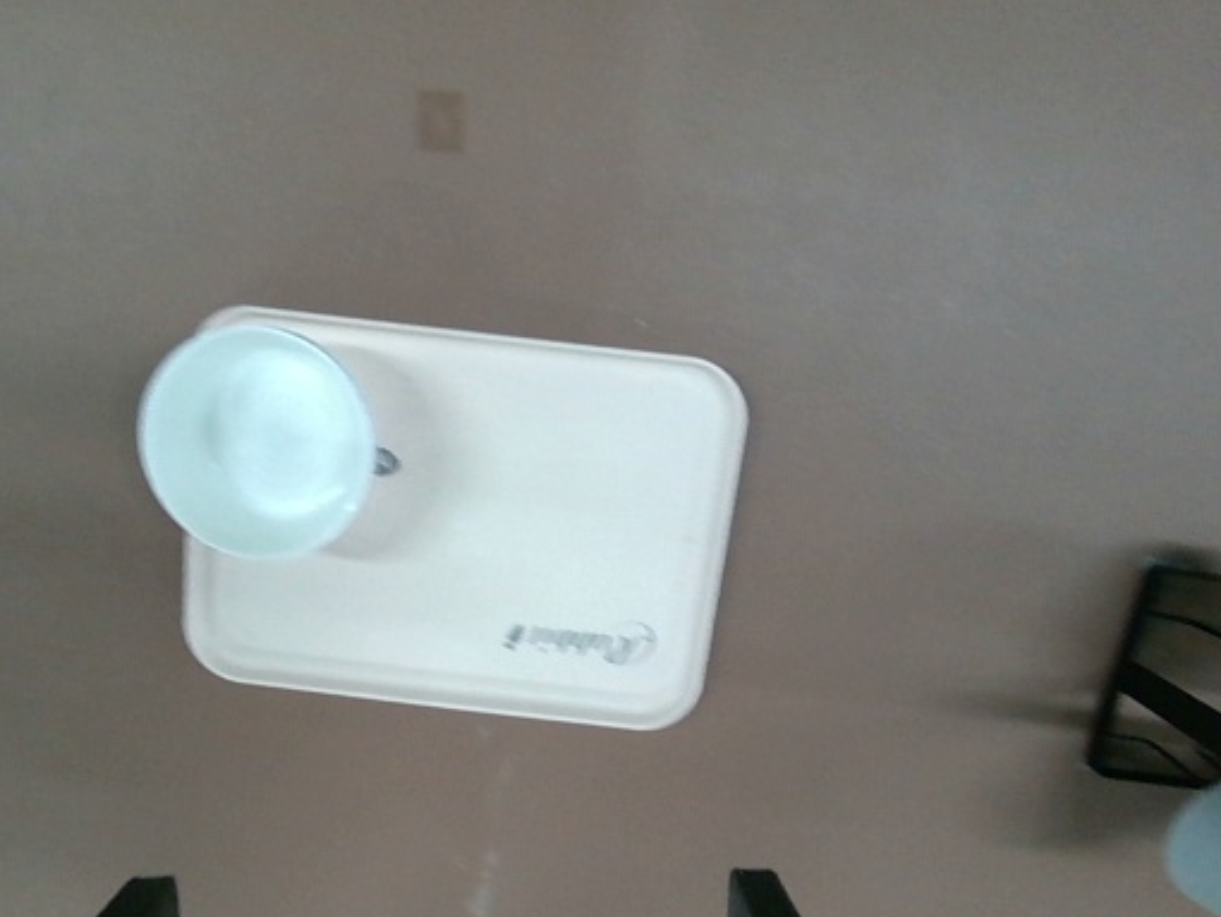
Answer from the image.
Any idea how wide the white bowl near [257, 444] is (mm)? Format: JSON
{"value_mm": 123}
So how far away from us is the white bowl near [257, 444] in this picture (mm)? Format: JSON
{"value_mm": 512}
